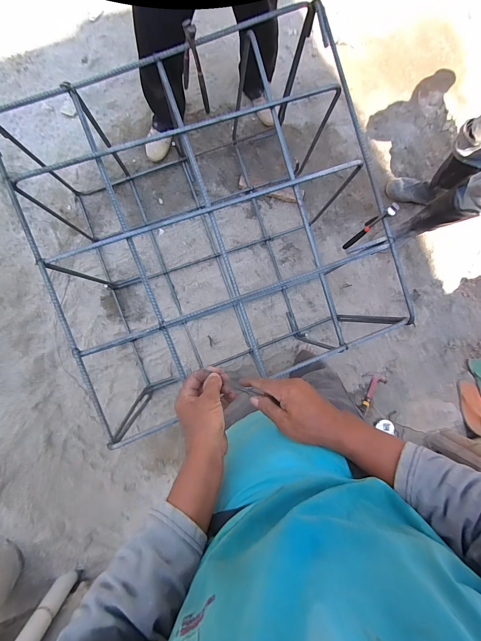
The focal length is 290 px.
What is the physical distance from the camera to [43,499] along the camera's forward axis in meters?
0.942

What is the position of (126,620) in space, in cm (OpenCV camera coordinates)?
(-10.2, 26.8, 25.7)

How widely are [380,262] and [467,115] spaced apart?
71.9 cm

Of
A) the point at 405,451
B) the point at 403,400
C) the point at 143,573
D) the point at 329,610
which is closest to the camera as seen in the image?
the point at 329,610

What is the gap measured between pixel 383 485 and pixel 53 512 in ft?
3.571

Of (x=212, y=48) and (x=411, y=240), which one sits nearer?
(x=212, y=48)

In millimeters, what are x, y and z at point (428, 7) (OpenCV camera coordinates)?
(777, -1293, 1185)

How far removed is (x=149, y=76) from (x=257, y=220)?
1.888 feet

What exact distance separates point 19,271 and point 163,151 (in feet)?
2.309

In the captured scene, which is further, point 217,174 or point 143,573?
point 217,174

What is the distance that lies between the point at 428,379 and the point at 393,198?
0.769 meters

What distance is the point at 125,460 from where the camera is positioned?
110.6 cm

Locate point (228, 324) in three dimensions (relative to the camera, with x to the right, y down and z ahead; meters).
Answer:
(-0.051, 0.015, 1.196)

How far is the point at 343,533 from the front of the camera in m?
0.225

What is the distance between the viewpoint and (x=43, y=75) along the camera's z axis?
1.069 m

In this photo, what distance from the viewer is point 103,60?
1069 mm

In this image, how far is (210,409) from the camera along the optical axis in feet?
1.217

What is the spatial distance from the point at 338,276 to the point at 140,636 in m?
1.187

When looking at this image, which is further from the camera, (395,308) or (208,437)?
(395,308)

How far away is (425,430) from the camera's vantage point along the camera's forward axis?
1.092 meters

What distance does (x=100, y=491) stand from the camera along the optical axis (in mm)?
1041

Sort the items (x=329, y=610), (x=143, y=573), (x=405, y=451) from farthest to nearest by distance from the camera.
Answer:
(x=405, y=451), (x=143, y=573), (x=329, y=610)

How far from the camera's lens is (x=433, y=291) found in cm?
122.2
